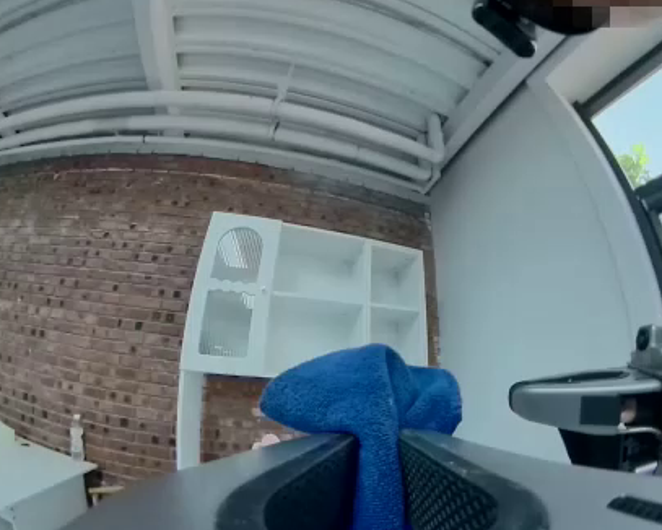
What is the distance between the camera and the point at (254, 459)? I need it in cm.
About 7.0 cm.
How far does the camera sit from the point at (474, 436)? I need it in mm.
About 946 mm.
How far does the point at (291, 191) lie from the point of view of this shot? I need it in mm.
About 1568 mm.
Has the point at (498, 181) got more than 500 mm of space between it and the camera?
Yes.
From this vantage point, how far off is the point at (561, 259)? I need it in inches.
About 30.7 in.
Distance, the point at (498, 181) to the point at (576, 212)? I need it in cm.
About 52.2 cm.
